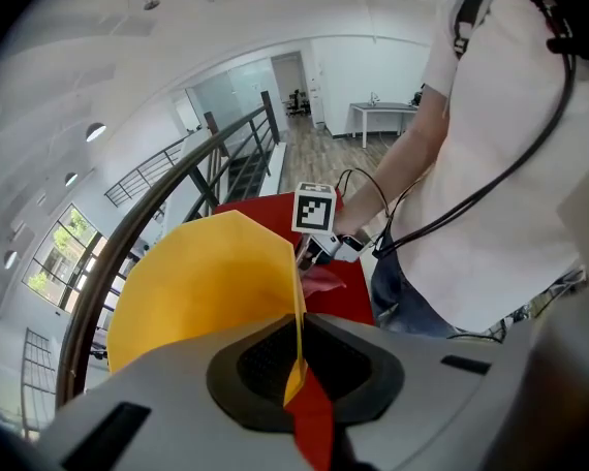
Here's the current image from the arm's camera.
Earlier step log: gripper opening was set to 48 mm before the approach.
How far away from the viewer does the spot at pixel (x=370, y=217) sit?
=> 25.9 centimeters from the camera.
Which one is deeper in the image, the spot at pixel (x=315, y=209) or the spot at pixel (x=311, y=177)?
=> The spot at pixel (x=311, y=177) is further.
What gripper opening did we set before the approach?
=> It was set to 48 mm.
Work out how far the spot at pixel (x=343, y=311) is from the camera's viewpoint.
=> 34.1 centimeters, roughly.
what is distance of the cloth located at (x=327, y=280) to the camera
=> The depth is 31.5 centimeters.
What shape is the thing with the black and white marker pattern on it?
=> It's a cube.
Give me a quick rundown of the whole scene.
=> Wide-angle view from a gripper in a bright white indoor space with a wood floor, with a big yellow sheet-like object right in front of the camera. A person in a light shirt and jeans stands on the right, with black cables running across them and a white marker cube near their hand. Behind are a dark railing, windows on the left and a white table at the back.
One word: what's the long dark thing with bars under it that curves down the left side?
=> Railing
